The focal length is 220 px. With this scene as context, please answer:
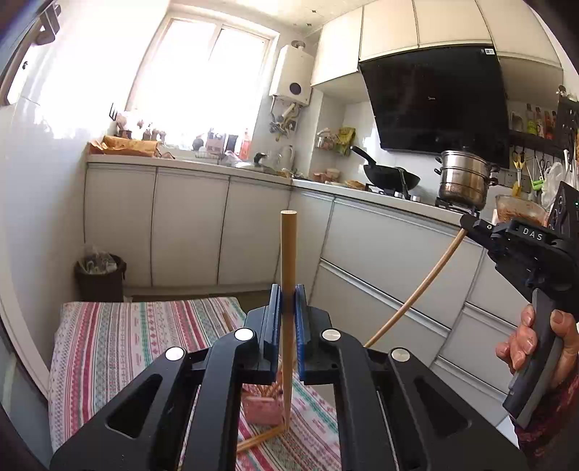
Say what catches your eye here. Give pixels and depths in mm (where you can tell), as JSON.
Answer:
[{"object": "steel stockpot", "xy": [465, 179], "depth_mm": 688}, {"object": "bright window", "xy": [202, 72]}, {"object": "striped tablecloth", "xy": [119, 344], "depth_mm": 383}]

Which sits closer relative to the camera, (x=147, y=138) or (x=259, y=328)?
(x=259, y=328)

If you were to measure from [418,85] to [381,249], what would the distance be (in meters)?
0.943

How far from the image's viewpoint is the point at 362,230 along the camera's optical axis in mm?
920

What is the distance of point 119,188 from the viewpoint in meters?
0.839

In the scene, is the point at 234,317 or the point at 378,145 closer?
the point at 234,317

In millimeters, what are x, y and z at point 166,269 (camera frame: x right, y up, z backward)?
(-673, -173, -1088)

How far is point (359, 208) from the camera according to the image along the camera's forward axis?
934 mm

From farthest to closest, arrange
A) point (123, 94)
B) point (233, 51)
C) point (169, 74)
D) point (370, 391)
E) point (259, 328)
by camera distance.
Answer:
1. point (233, 51)
2. point (169, 74)
3. point (123, 94)
4. point (259, 328)
5. point (370, 391)

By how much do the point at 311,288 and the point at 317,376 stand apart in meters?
1.150

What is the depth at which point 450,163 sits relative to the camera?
73.8 centimetres

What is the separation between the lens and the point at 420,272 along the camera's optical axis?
0.690 m

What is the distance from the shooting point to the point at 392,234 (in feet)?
2.613

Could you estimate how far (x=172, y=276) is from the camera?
112.0 cm

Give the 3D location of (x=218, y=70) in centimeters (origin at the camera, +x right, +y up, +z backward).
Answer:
(-59.4, 139.1, -142.1)

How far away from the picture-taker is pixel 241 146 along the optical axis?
1.668 meters

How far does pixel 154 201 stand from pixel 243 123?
1085 millimetres

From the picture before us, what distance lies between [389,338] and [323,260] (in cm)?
51.2
